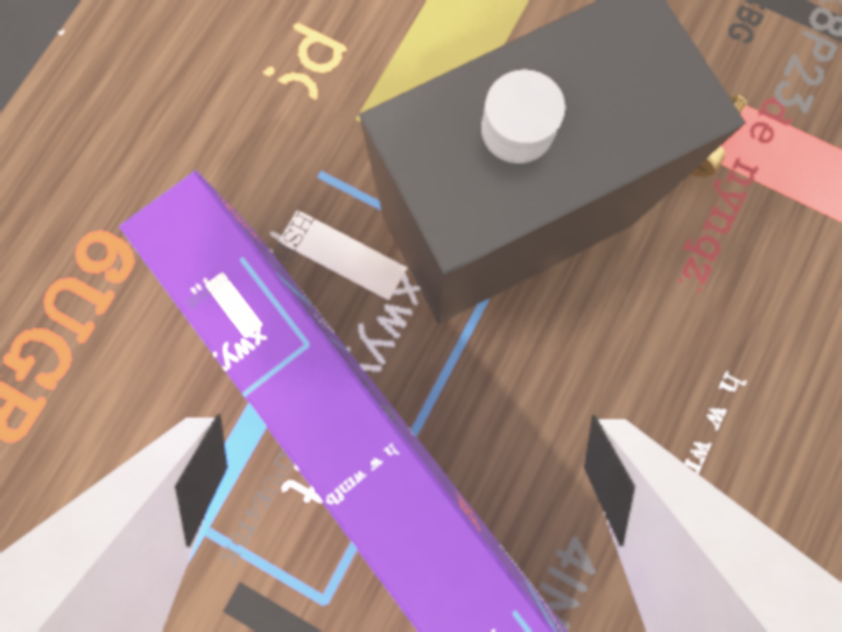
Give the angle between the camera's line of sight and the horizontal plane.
80 degrees.
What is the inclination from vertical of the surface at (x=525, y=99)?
90 degrees.
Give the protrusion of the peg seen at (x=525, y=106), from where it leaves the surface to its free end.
8 mm.
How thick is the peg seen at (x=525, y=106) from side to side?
14 mm.
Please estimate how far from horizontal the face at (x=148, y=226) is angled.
0 degrees.
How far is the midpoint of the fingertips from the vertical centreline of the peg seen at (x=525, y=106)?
61 mm.
